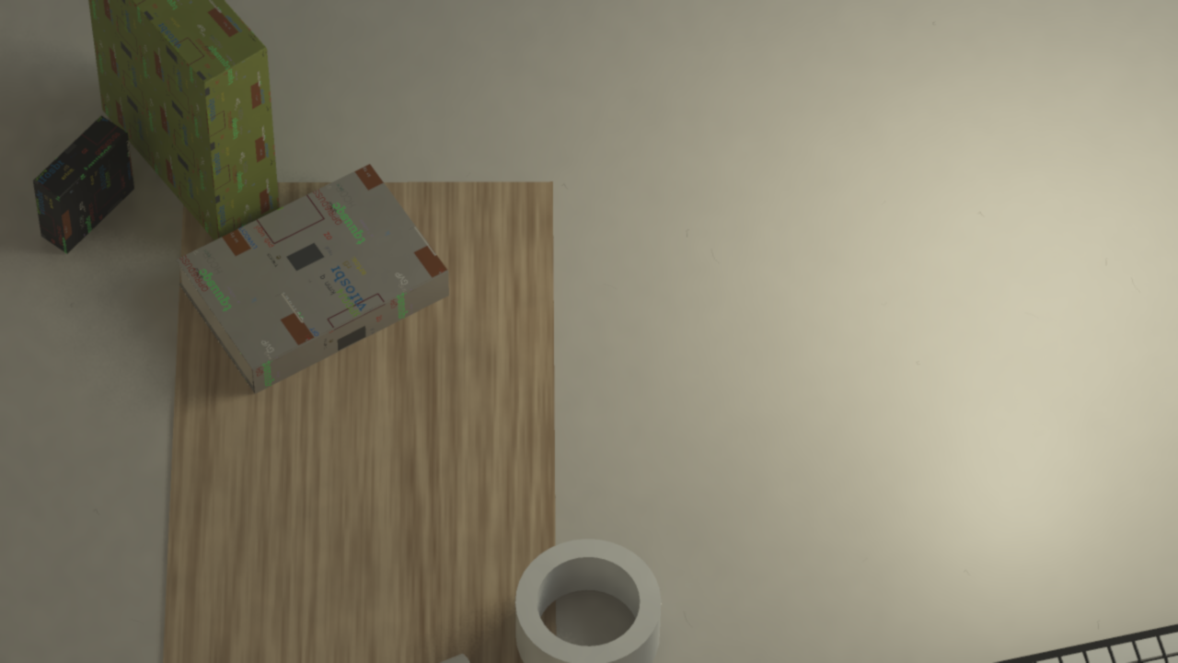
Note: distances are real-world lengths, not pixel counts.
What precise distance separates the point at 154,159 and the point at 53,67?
13.7cm

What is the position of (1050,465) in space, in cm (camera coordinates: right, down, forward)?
(35.1, 10.2, 371.9)

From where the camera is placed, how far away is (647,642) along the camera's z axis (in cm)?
358.0

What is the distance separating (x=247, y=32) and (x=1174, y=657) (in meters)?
0.833

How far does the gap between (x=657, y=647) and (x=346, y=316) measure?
0.363 meters

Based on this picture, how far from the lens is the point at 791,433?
146.99 inches

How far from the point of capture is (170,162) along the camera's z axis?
150.14 inches

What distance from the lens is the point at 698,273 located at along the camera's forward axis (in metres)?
3.814

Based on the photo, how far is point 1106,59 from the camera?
12.902 ft

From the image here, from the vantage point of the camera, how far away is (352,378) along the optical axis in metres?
3.755

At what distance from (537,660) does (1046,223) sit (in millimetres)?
574

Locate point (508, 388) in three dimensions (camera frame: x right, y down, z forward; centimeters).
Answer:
(-6.2, 4.3, 375.2)

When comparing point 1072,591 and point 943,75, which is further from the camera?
point 943,75

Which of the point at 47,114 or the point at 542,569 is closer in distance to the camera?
the point at 542,569

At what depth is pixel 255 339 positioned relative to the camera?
147.00 inches

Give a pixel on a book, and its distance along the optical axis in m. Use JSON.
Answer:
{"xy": [313, 278], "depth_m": 3.765}

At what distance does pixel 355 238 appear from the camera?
3.786 meters

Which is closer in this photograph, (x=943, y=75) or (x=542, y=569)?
(x=542, y=569)
